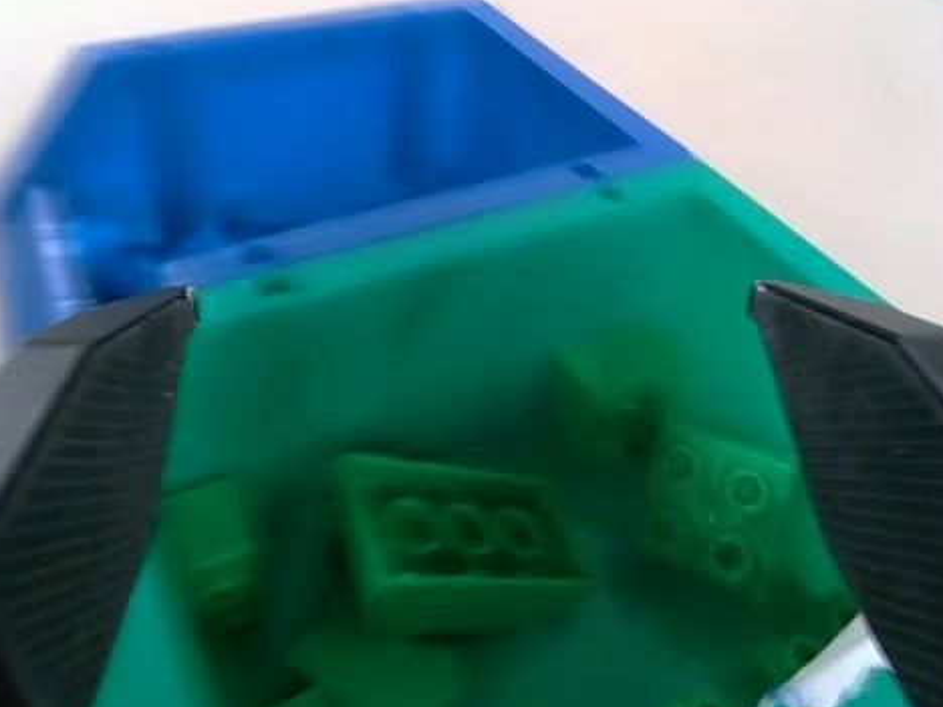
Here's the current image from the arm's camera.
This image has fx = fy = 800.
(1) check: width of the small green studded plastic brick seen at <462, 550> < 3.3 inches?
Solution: yep
